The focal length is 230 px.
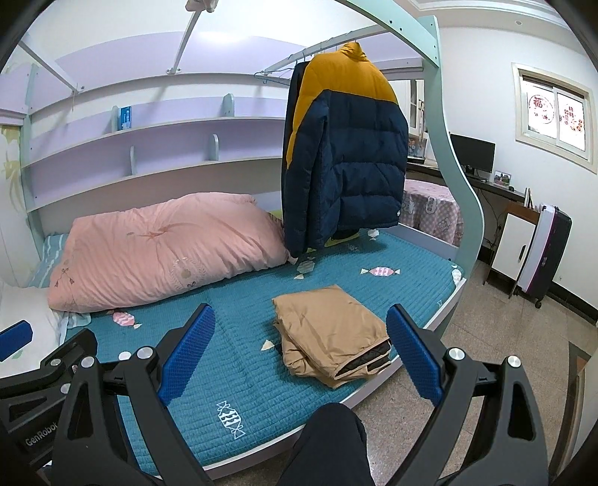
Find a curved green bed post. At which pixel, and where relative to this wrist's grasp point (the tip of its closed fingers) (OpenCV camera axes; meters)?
(452, 168), offset (0.682, -0.361, 0.682)

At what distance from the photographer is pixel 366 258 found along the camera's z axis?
3.225 feet

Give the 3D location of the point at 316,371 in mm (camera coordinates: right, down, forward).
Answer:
(39, 280, 440)

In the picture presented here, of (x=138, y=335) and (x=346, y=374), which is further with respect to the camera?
(x=138, y=335)

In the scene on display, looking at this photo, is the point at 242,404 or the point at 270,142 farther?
the point at 270,142

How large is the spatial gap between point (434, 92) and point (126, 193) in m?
1.627

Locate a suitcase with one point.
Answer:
[546,254]

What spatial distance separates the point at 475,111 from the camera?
1.489 metres

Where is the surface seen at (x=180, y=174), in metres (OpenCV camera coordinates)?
(-0.650, -0.372, 1.108)

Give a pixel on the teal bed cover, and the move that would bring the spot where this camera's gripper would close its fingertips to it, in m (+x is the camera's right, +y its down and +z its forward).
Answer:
(239, 359), offset (-0.152, 0.265, 0.393)

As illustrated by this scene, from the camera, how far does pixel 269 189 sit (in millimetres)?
1474

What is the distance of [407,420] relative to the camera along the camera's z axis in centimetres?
65.0

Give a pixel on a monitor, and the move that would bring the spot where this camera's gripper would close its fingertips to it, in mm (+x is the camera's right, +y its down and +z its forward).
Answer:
(471, 153), offset (1639, -872, 1468)

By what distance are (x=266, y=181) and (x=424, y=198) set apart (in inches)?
37.57

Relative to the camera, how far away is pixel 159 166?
1.042 metres

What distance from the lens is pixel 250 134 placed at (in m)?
1.272

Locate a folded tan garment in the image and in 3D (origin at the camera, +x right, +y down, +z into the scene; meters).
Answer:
(331, 327), at (0.079, 0.205, 0.521)

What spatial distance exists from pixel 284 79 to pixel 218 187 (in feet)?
2.775

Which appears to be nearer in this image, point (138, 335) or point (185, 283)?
point (138, 335)

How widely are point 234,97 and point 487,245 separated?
2.493 m

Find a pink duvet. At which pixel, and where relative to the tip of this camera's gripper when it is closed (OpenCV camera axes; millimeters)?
(165, 247), offset (-460, -18, 567)

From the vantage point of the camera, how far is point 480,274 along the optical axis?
1.531m

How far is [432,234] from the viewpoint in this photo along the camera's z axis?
1050mm
